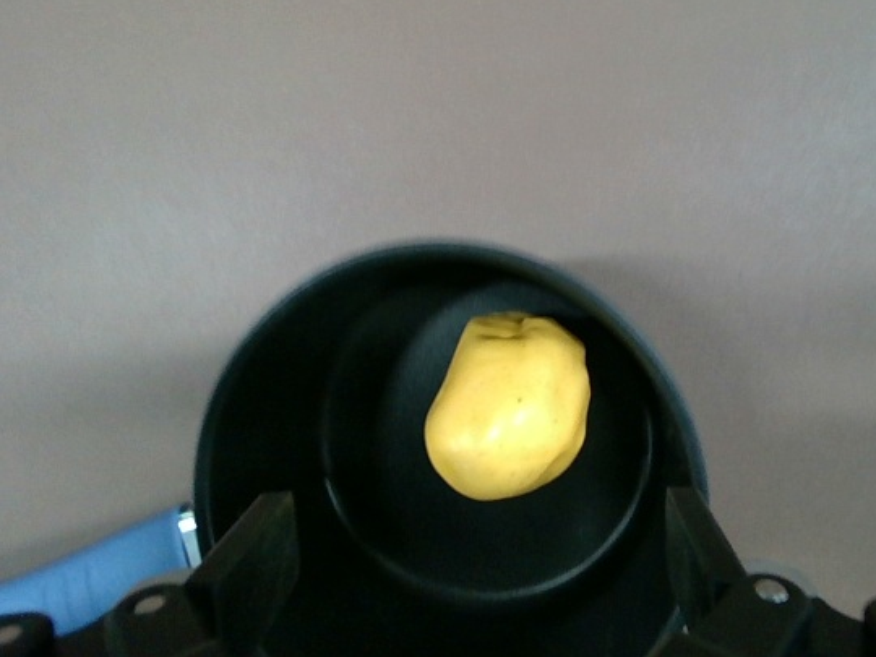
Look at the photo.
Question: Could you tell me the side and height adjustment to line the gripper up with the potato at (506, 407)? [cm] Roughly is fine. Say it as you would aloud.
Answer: right by one centimetre; up by one centimetre

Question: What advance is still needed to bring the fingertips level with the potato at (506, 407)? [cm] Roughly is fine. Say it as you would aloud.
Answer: five centimetres

